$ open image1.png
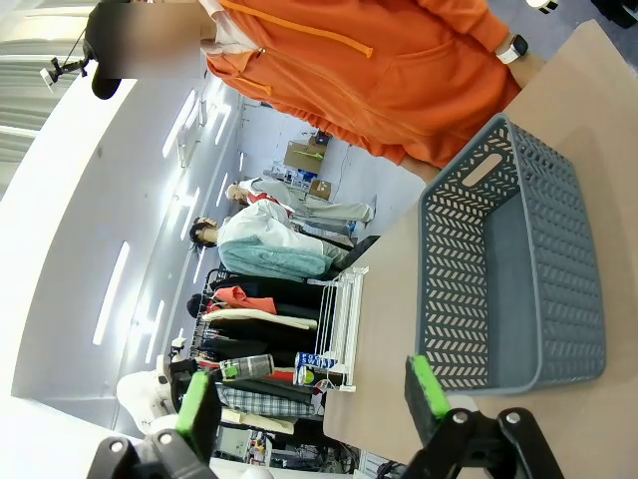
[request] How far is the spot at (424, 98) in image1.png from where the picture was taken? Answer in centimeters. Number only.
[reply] 57.8
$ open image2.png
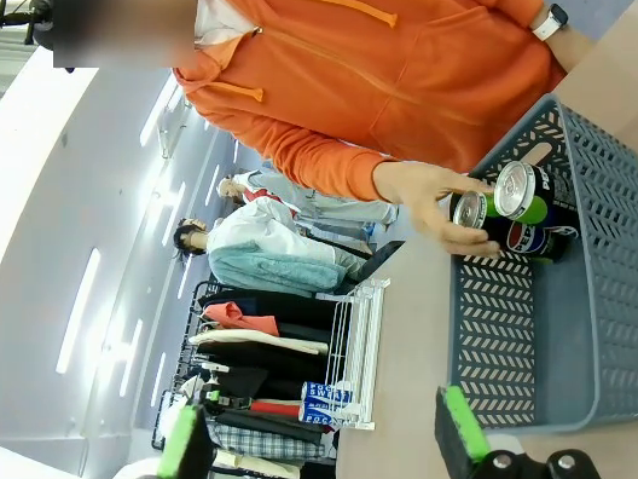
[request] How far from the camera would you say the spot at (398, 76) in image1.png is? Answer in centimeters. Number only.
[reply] 55.2
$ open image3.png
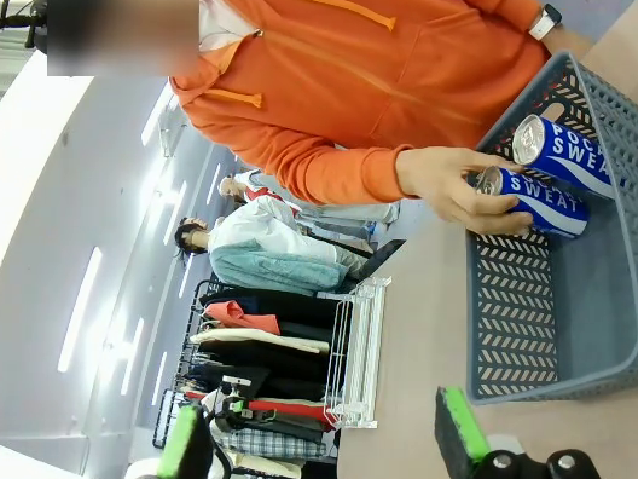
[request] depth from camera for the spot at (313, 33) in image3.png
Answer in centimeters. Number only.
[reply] 56.5
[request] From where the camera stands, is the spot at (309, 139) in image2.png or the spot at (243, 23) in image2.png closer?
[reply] spot at (243, 23) in image2.png
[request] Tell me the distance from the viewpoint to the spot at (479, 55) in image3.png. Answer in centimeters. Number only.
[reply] 56.7
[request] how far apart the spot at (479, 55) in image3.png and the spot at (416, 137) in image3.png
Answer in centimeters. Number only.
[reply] 16.2
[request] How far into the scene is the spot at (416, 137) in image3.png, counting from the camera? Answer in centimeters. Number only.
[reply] 66.3
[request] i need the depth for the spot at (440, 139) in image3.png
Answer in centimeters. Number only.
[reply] 66.4
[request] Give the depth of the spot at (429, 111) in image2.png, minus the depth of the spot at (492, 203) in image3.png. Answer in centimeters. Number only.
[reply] 22.4
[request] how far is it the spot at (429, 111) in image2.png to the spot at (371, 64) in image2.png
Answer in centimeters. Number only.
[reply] 11.4
